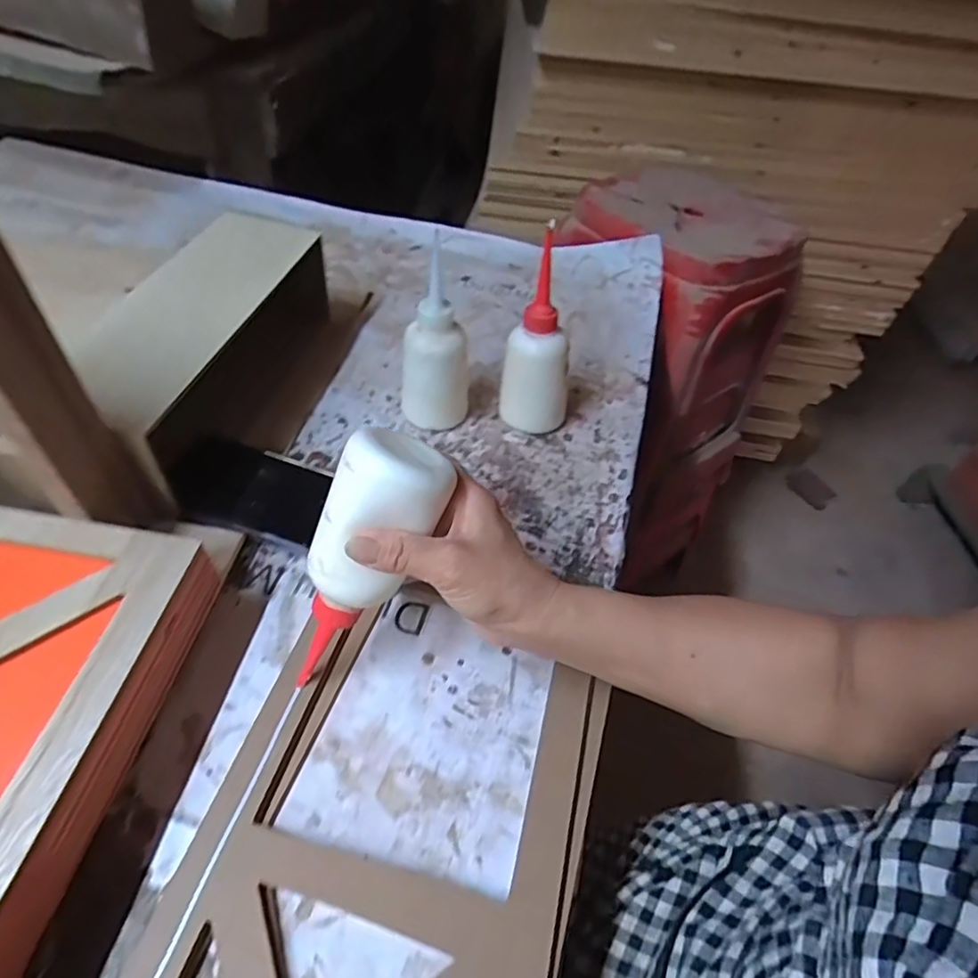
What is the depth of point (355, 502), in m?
0.321
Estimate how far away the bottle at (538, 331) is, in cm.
51.5
